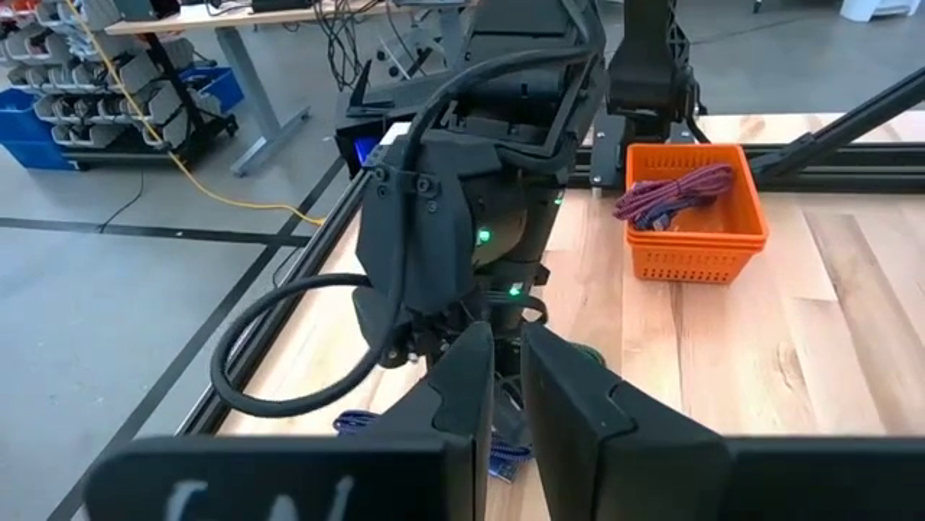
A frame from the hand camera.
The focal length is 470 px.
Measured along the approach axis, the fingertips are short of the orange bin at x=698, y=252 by 29.8 centimeters.
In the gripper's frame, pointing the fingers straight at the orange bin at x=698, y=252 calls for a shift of 19.5 centimeters to the right and 7.6 centimeters down.
